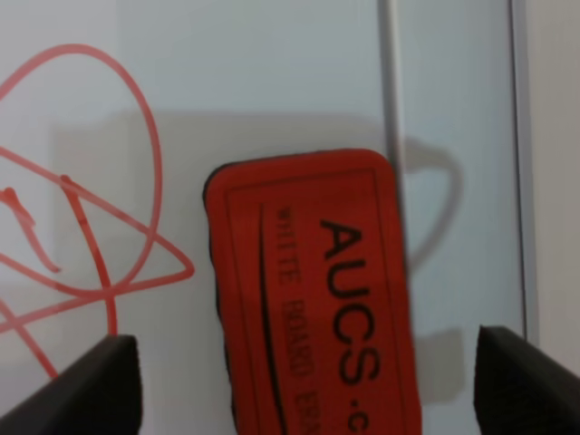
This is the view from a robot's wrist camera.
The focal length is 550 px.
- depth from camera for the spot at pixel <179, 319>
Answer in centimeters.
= 18.2
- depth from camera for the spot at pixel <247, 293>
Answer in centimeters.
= 16.3
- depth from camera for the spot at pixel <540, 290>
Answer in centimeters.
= 20.4
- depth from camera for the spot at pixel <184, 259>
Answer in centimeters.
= 18.0
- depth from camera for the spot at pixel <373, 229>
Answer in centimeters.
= 16.8
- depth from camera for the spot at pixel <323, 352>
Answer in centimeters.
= 16.9
